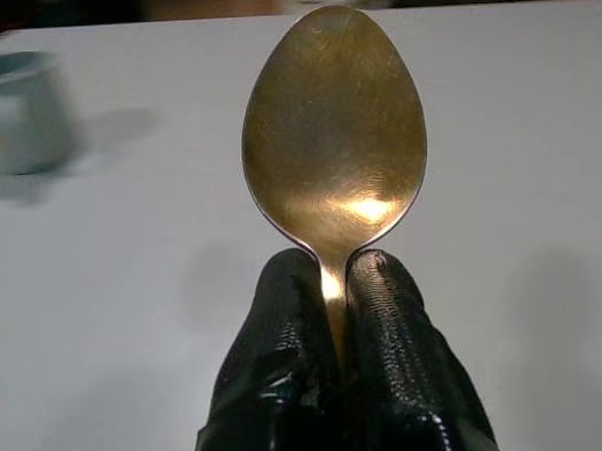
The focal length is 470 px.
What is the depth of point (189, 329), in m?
0.238
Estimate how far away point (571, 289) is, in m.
0.236
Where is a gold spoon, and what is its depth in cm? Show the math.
Location: (334, 148)
Opposite edges: (262, 211), (424, 116)
Apparent size = sqrt((424 - 262)^2 + (211 - 116)^2) = 188 px
Real size ≈ 4.6 cm
Distance = focal length * real size / apparent size = 470 * 4.6 / 188 = 11.5 cm
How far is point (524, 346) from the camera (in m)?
0.213
